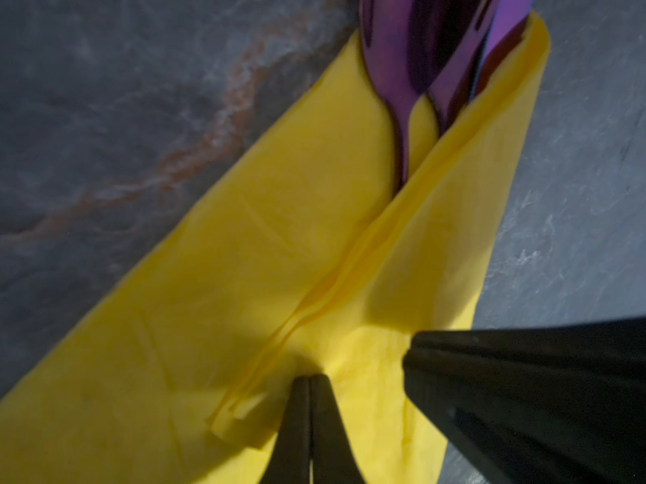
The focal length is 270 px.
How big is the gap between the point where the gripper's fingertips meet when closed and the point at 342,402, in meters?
0.018

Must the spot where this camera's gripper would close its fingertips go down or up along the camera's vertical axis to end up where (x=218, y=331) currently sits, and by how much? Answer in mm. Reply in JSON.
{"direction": "up", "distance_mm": 27}

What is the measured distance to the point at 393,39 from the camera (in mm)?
73

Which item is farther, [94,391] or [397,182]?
[397,182]

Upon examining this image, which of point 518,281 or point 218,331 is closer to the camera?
point 218,331

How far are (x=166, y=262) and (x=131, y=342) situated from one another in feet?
0.064

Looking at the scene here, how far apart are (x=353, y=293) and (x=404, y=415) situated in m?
0.075

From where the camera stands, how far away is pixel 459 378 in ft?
0.221

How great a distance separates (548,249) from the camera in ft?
0.555

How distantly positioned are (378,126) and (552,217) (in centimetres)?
13.8

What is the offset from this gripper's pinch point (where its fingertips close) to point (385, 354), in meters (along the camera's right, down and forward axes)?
(0.031, -0.009, 0.012)

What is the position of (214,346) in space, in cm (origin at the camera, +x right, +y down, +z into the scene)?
(-3.0, 2.6, 7.2)

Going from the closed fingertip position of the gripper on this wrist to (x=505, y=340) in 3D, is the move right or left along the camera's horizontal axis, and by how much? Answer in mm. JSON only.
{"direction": "right", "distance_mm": 50}

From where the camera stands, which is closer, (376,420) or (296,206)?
(296,206)

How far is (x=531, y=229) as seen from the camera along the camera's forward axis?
152 millimetres

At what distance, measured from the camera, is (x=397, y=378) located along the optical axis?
0.116m

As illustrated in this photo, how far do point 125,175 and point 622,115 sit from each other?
249mm

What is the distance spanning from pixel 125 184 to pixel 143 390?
0.047 meters

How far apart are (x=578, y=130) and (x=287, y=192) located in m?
0.163

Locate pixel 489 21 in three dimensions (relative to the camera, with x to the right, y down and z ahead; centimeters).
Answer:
(5.1, -6.4, 8.7)

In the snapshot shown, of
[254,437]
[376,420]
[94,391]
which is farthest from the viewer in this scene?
[376,420]

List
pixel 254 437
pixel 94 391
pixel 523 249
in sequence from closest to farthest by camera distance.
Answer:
pixel 94 391, pixel 254 437, pixel 523 249

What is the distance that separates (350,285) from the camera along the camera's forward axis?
87 mm

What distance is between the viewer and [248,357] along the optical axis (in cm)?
7.9

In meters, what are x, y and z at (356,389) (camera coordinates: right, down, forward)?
(0.012, 0.053, 0.106)

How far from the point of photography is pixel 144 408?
0.067 metres

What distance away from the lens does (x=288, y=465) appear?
0.194 ft
